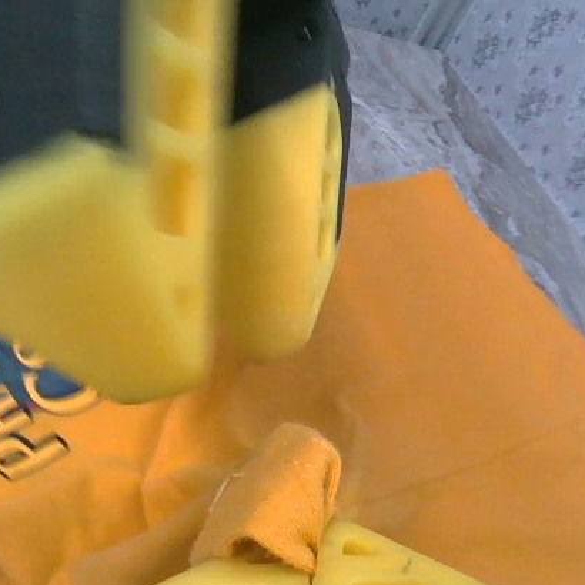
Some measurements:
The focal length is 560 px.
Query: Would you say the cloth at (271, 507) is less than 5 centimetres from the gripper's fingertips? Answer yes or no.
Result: yes
